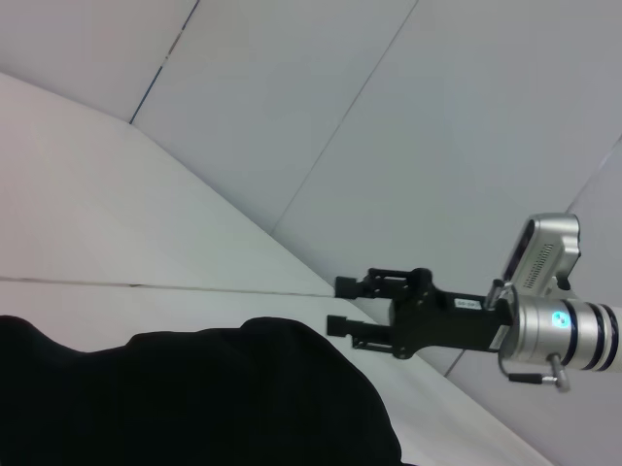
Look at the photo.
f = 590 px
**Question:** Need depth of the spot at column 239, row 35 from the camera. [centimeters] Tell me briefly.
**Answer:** The spot at column 239, row 35 lies at roughly 105.9 cm from the camera.

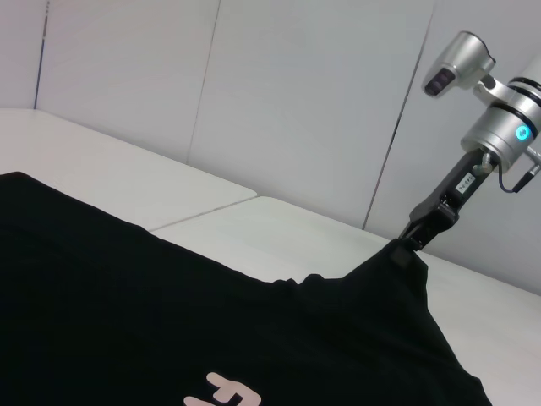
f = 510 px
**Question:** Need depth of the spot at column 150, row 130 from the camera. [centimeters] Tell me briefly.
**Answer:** The spot at column 150, row 130 lies at roughly 103.6 cm from the camera.

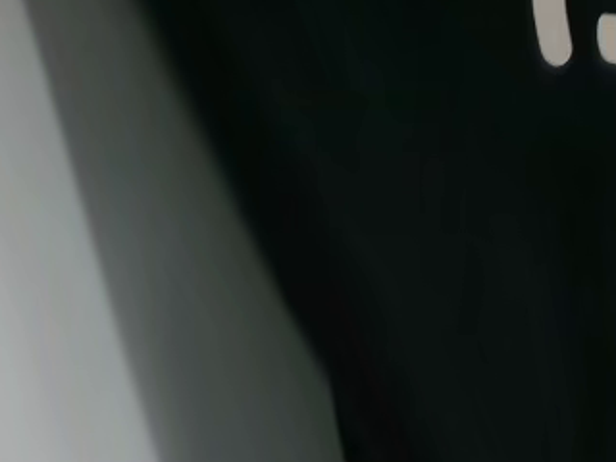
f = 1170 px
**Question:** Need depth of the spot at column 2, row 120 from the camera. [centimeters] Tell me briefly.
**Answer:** The spot at column 2, row 120 lies at roughly 20.9 cm from the camera.

